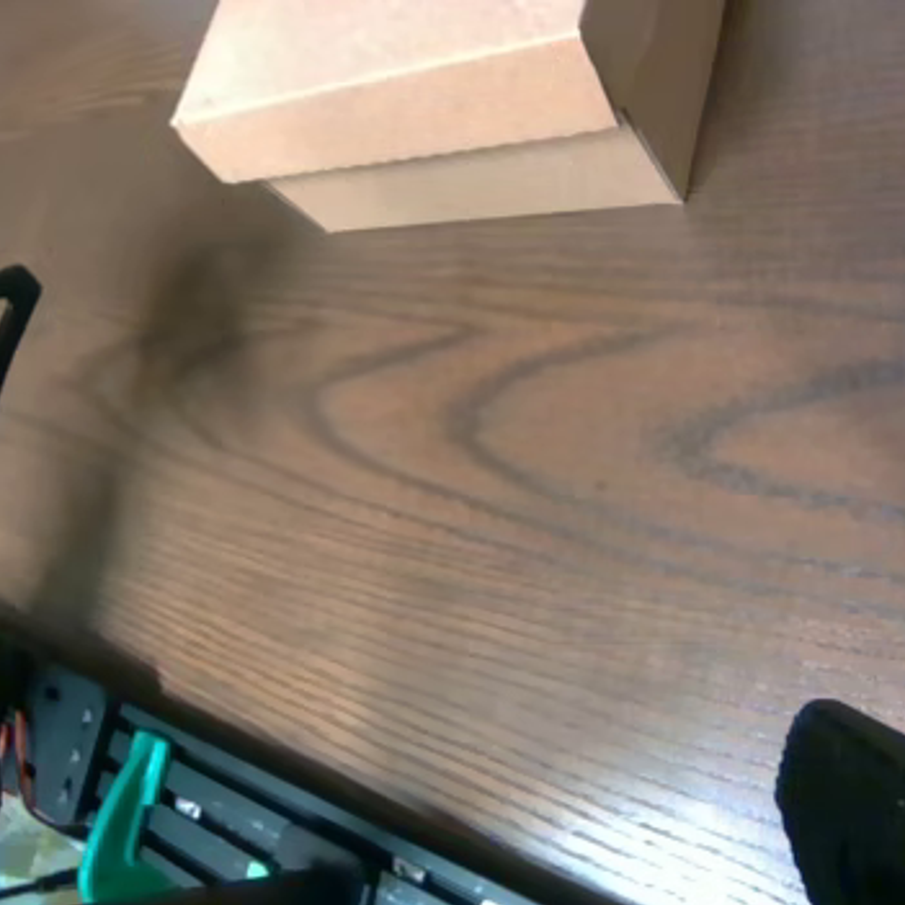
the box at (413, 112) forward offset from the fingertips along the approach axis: 0.26 m
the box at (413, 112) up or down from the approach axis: up
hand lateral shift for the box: right by 0.01 m
